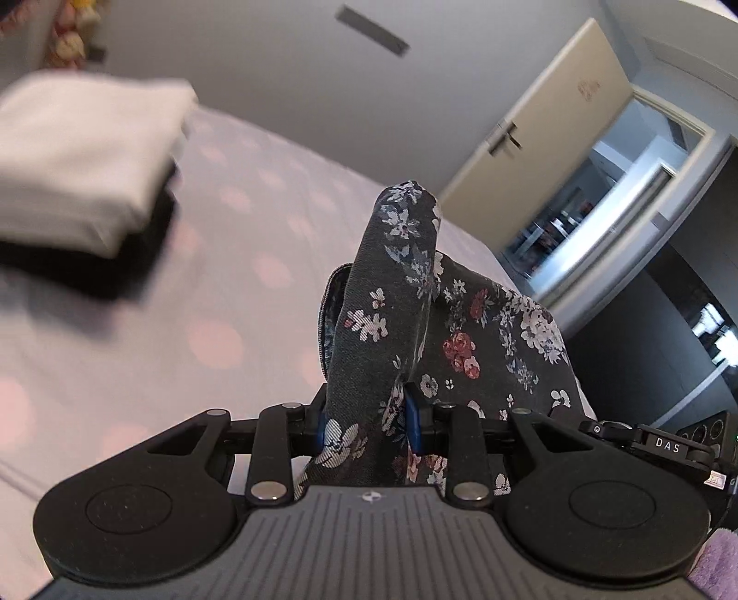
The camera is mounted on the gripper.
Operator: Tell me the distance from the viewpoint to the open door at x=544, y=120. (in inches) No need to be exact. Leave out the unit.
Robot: 70
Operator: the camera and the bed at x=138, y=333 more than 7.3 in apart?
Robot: Yes
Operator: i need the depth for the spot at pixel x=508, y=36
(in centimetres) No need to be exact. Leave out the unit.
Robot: 141
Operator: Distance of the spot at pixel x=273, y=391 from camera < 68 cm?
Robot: Yes
